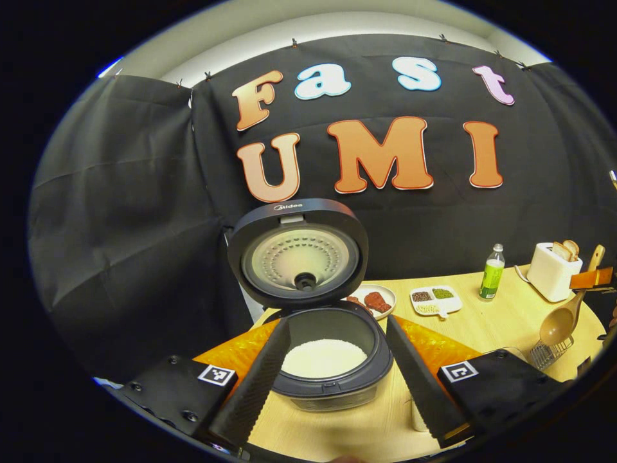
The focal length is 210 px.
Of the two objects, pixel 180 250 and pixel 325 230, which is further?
pixel 180 250

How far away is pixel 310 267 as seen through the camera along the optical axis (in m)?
0.358

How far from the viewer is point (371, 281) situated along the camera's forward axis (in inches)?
29.69

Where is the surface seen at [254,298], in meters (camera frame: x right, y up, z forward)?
(-0.108, -0.147, 0.372)

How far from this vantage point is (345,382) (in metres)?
0.197

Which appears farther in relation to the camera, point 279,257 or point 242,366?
point 279,257

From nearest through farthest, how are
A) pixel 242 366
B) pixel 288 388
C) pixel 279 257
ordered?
pixel 242 366 → pixel 288 388 → pixel 279 257

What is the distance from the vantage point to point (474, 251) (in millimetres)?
577

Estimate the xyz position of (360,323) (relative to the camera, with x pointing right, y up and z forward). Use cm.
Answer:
(9.3, -19.6, 34.0)

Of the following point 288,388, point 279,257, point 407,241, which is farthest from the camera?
point 407,241

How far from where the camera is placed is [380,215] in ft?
2.284

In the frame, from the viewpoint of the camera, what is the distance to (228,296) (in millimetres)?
1033

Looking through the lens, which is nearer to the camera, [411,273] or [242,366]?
[242,366]

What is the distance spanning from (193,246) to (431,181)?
0.984 meters

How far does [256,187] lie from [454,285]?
0.900m

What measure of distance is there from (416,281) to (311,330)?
0.478 meters

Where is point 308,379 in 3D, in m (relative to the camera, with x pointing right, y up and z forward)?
(-0.007, -0.228, 0.213)

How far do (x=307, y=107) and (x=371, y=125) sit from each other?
26.8cm

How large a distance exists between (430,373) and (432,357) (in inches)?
0.61

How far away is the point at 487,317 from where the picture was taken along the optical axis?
354mm

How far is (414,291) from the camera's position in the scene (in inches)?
23.19

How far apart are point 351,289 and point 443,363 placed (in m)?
0.329

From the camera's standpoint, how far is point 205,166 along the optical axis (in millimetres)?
924
